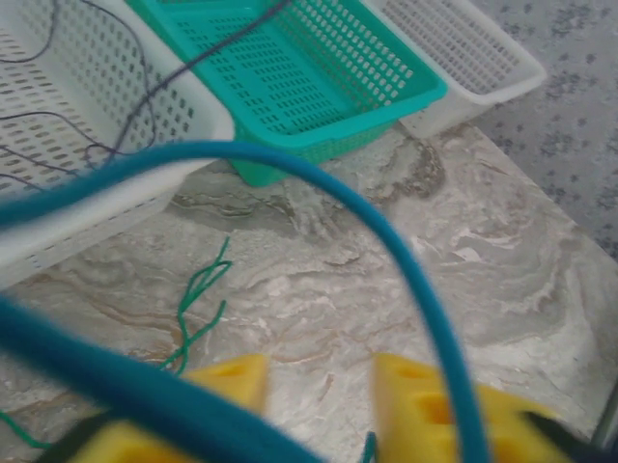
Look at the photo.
Seen from the wrist camera, the white basket located at x=89, y=77 is offset from the fingertips by 8.2 in to the left.
Along where the gripper points, the separation between its tips and the white basket located at x=89, y=77 is 11.7 in.
